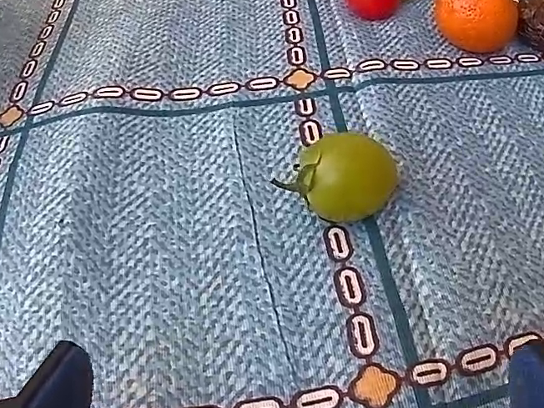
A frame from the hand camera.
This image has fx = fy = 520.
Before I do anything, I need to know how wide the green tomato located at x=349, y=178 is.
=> 3.0 cm
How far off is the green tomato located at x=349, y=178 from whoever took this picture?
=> 15.0 cm
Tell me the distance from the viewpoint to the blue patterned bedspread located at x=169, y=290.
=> 15.0 cm
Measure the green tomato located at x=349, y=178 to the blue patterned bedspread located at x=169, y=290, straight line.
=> 6.3 cm
